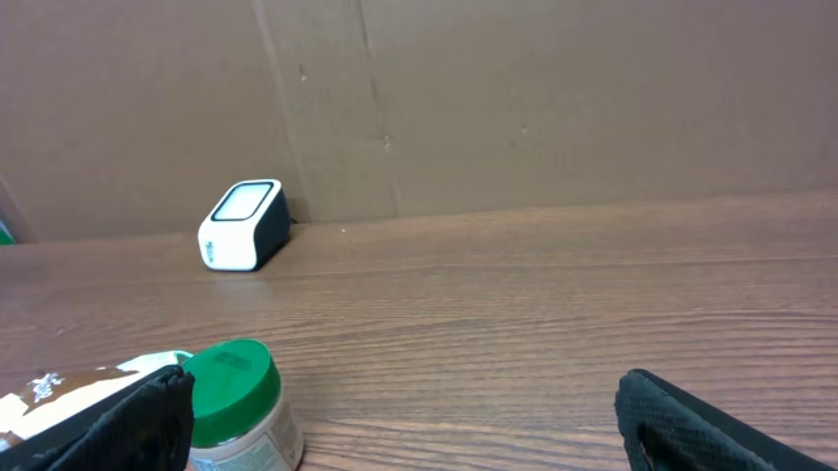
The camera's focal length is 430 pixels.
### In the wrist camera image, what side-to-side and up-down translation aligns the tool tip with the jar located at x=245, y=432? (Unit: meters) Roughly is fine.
Left 0.10 m / down 0.14 m

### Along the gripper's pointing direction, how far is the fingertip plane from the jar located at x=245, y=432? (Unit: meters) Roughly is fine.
About 0.10 m

